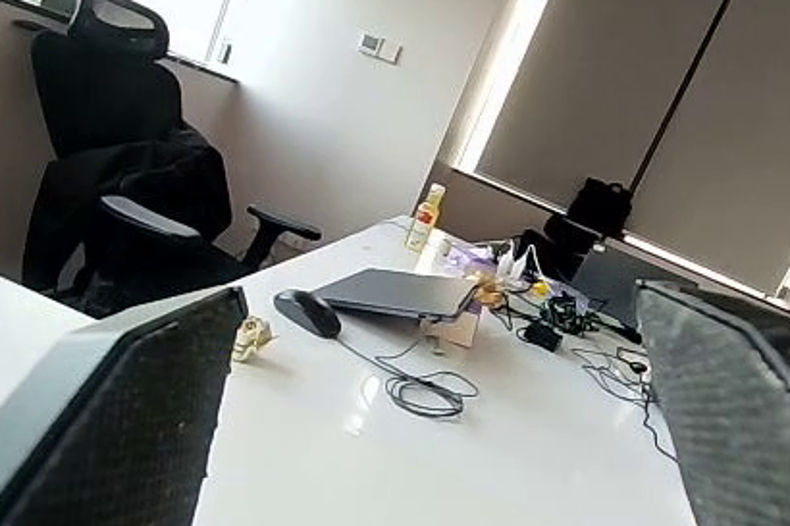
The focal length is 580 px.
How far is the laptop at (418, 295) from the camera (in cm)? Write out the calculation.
True span: about 23.6 cm
Edge pixels: (327, 286), (468, 301)
Span in the image = sqrt((468 - 327)^2 + (301 - 286)^2) = 142 px
Distance from the camera = focal length * true span / span in the image = 580 * 23.6 / 142 = 96.4 cm
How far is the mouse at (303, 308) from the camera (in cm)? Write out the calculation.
True span: about 9.9 cm
Edge pixels: (279, 293), (340, 330)
Span in the image = sqrt((340 - 279)^2 + (330 - 293)^2) = 71 px
Distance from the camera = focal length * true span / span in the image = 580 * 9.9 / 71 = 80.9 cm
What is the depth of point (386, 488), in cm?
51.5
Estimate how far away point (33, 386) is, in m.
0.06
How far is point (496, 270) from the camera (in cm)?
153.5
